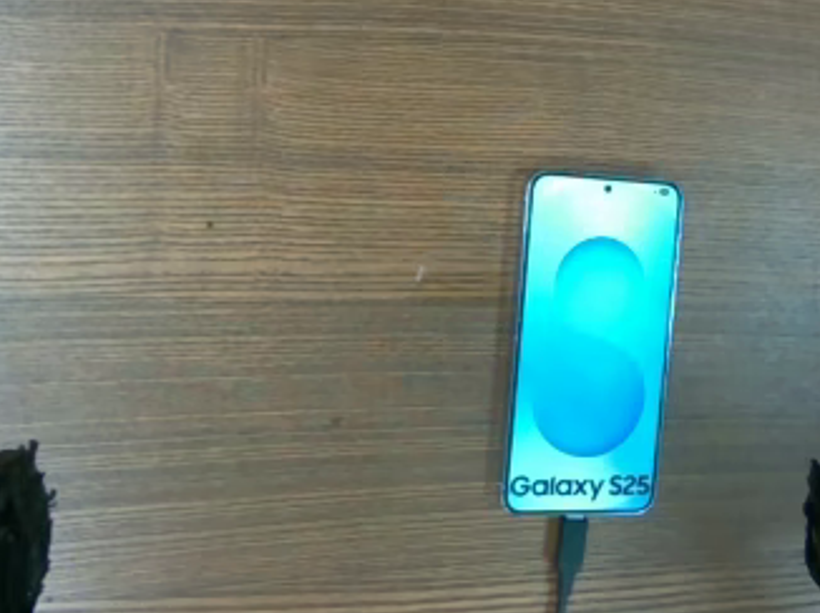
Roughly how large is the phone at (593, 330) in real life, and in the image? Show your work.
Real size ~ 14.6 cm
Edge pixels: (579, 514), (606, 176)
Apparent size = sqrt((606 - 579)**2 + (514 - 176)**2) = 339 px
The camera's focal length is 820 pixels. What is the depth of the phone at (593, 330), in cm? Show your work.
Depth = focal length * real size / apparent size = 820 * 14.6 / 339 = 35.3 cm
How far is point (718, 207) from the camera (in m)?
0.368
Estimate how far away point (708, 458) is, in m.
0.374
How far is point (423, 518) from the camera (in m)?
0.343
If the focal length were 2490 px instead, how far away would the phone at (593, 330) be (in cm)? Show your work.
Depth = focal length * real size / apparent size = 2490 * 14.6 / 339 = 107.2 cm
